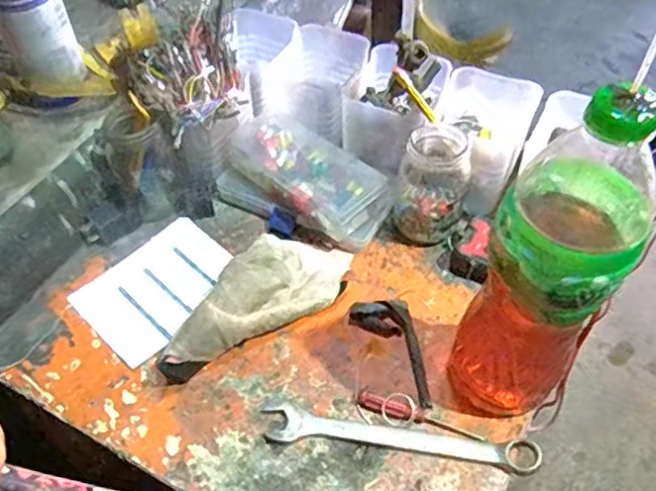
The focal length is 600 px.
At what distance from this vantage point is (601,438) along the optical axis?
0.96 metres

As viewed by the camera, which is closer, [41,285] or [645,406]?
[41,285]

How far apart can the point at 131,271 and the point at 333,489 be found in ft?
0.91

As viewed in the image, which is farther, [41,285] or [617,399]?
[617,399]

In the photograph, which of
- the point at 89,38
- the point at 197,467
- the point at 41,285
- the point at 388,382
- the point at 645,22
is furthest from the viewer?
the point at 645,22

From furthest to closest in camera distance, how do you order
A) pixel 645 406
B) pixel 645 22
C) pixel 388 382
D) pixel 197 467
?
1. pixel 645 22
2. pixel 645 406
3. pixel 388 382
4. pixel 197 467

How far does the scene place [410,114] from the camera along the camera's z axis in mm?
572

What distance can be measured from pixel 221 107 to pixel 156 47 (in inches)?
3.27

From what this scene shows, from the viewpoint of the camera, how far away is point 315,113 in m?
0.62

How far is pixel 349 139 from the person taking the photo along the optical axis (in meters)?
0.62

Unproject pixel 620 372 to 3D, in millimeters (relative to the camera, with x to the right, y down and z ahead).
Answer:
(486, 214, 1029)

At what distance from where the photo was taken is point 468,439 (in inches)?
18.08

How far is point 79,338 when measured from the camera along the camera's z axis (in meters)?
0.52

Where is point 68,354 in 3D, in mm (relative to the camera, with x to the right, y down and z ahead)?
(-227, 96, 507)

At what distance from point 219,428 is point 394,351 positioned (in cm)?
15.8

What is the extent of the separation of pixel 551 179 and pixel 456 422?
0.655ft

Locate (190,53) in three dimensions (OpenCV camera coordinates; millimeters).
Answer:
(-136, -188, 588)

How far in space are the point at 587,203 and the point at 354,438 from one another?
0.781 feet

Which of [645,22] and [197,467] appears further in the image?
[645,22]

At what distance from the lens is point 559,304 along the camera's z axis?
34.8 centimetres

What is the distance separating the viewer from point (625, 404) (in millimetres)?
994

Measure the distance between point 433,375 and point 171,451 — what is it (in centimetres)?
22.0

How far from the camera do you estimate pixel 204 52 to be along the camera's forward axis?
598 millimetres
